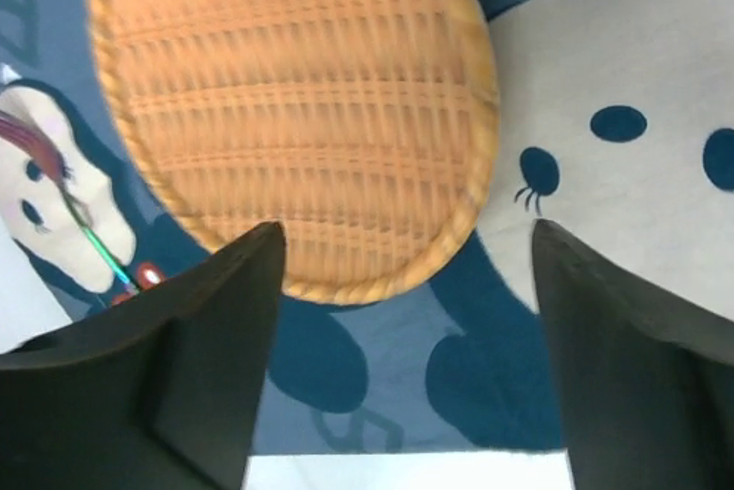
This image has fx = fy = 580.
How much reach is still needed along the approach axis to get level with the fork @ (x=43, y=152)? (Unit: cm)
Around 13.3 centimetres to go.
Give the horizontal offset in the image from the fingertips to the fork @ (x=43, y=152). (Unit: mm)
Roughly 210 millimetres left for the fork @ (x=43, y=152).
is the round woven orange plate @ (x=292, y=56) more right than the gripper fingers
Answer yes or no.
no
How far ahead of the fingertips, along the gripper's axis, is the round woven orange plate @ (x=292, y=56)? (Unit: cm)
I'd say 8.6 centimetres.
